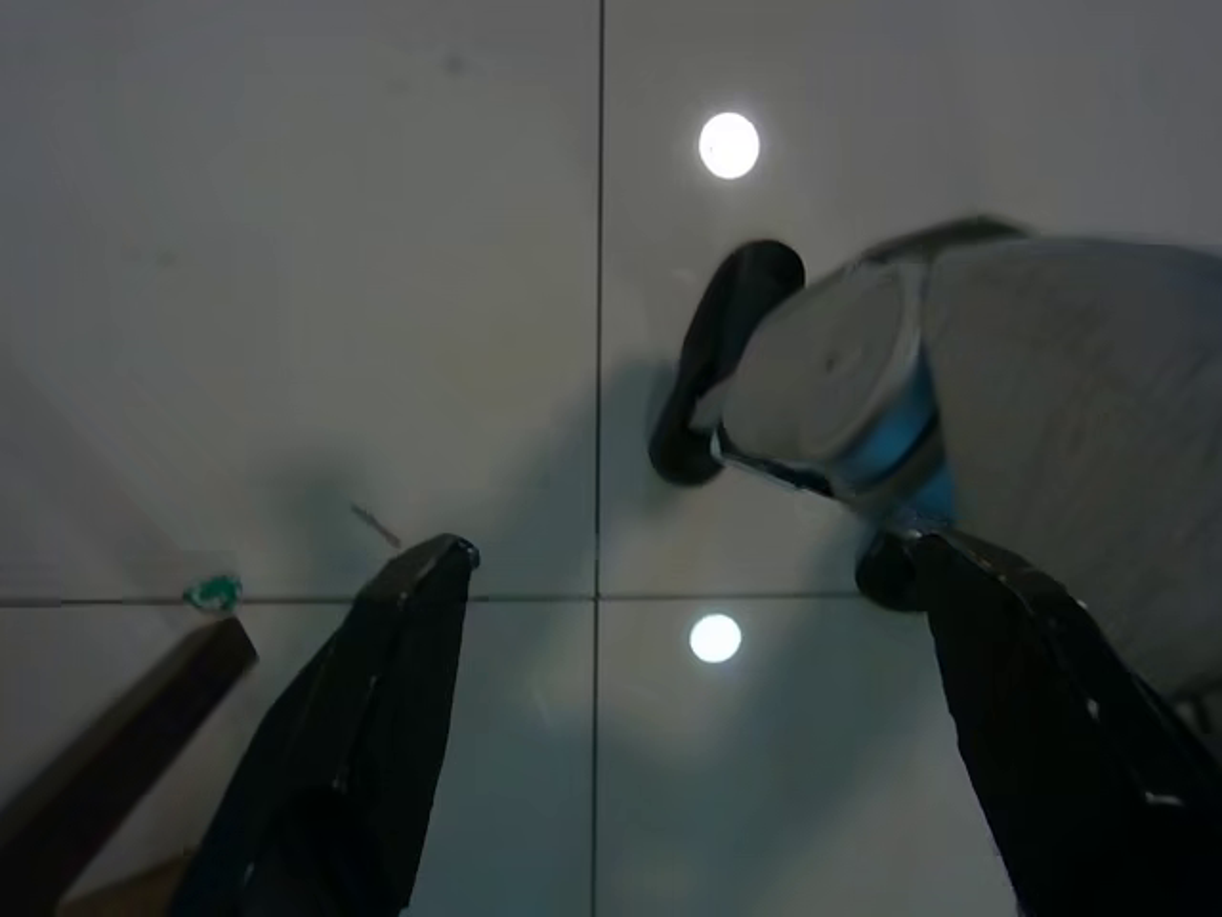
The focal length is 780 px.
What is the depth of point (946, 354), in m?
0.184
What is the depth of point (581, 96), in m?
0.545
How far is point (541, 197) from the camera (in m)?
0.551
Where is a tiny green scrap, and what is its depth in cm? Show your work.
Position in the image: (210, 589)
Opposite edges: (184, 595), (241, 595)
Apparent size = 241 - 184 = 57 px
Real size: about 4.1 cm
Depth = focal length * real size / apparent size = 780 * 4.1 / 57 = 56.1 cm
